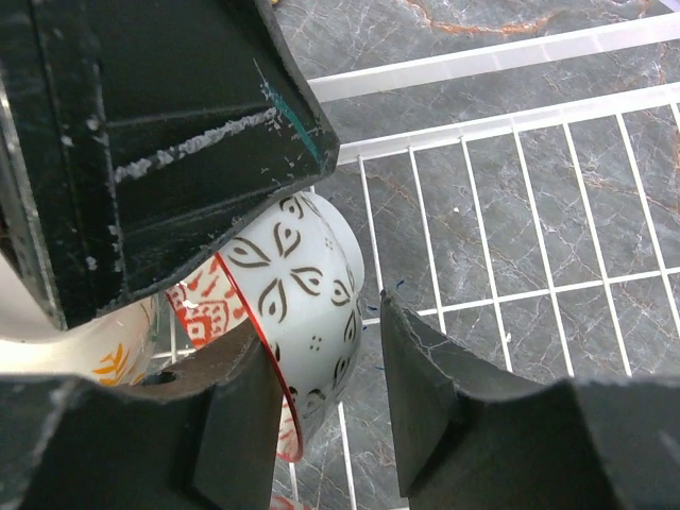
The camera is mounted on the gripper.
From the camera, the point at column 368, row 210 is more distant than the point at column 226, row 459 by 183 mm.
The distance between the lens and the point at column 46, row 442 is 31 mm.
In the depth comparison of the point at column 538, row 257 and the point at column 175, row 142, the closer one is the point at column 175, row 142.
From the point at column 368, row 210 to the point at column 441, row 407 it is 194 mm.
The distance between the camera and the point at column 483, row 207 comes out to 249 mm.
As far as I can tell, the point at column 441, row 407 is 62 mm from the camera.
